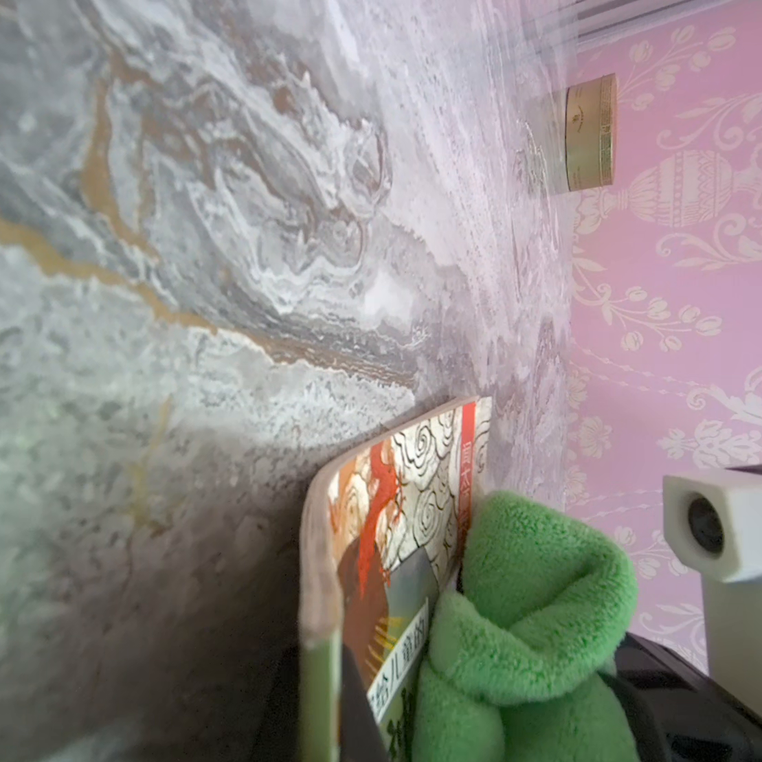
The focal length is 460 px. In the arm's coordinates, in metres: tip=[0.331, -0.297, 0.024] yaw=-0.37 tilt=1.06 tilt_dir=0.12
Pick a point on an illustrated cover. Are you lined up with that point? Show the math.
Illustrated cover: pixel (387, 513)
Going straight down, the gripper lands at: (282, 652)
Offset right in the image ≈ 0.045 m
Offset up in the image ≈ 0.019 m
Image right, in the arm's axes = (cos(yaw), sin(yaw)) = (cos(-0.37), sin(-0.37)) = (0.932, -0.362)
Image up, in the arm's axes = (-sin(yaw), cos(yaw)) = (0.362, 0.932)
Move = offset right × image right + offset up × image up = 0.045 × (0.932, -0.362) + 0.019 × (0.362, 0.932) = (0.049, 0.001) m
New position = tip + move = (0.331, -0.297) + (0.049, 0.001) = (0.380, -0.296) m
Length of the move = √(0.049² + 0.001²) = 0.049 m
Lined up (within 0.02 m)? 0.049 ≥ 0.02, so no
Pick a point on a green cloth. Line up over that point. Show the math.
Green cloth: pixel (524, 748)
Going straight down, the gripper lands at: (282, 652)
Offset right in the image ≈ 0.061 m
Offset up in the image ≈ -0.044 m
Image right, in the arm's axes = (cos(yaw), sin(yaw)) = (cos(-0.37), sin(-0.37)) = (0.932, -0.362)
Image up, in the arm's axes = (-sin(yaw), cos(yaw)) = (0.362, 0.932)
Move = offset right × image right + offset up × image up = 0.061 × (0.932, -0.362) + (-0.044) × (0.362, 0.932) = (0.041, -0.063) m
New position = tip + move = (0.331, -0.297) + (0.041, -0.063) = (0.372, -0.360) m
Length of the move = √(0.041² + (-0.063)²) = 0.075 m
Already lined up (within 0.02 m)? 0.075 ≥ 0.02, so no
